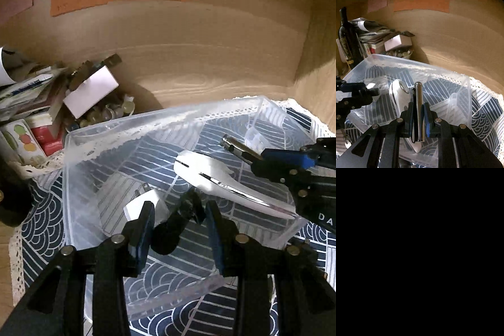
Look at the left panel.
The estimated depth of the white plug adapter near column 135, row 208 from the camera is 143 mm.
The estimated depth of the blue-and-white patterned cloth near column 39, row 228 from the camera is 154 mm.
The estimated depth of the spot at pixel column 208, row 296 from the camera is 122 mm.
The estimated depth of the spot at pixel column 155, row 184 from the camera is 202 mm.
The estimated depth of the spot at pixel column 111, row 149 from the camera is 217 mm.
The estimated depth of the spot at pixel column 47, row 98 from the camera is 152 mm.
